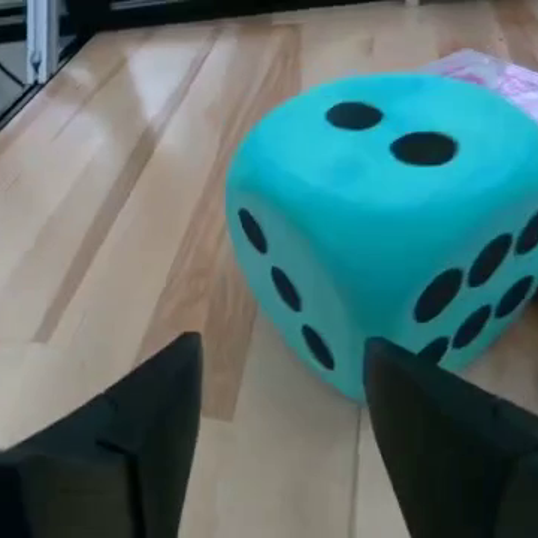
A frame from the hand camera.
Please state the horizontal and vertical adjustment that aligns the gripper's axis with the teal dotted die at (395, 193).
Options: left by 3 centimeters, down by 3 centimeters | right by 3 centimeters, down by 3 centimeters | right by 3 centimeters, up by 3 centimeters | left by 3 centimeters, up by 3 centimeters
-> right by 3 centimeters, up by 3 centimeters
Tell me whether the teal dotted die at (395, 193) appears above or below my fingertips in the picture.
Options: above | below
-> above
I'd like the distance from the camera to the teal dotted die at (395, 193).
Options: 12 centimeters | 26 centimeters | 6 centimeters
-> 12 centimeters
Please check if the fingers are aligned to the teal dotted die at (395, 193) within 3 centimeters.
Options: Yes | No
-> No
